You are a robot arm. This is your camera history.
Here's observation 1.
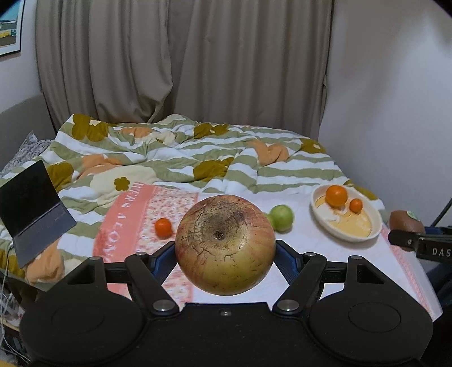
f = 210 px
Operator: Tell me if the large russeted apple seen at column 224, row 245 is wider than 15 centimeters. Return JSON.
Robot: {"estimate": false}
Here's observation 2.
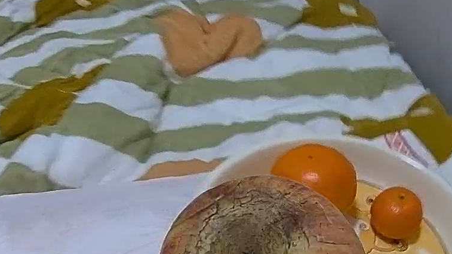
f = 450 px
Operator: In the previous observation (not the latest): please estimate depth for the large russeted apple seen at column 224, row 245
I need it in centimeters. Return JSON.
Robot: {"estimate_cm": 12.1}
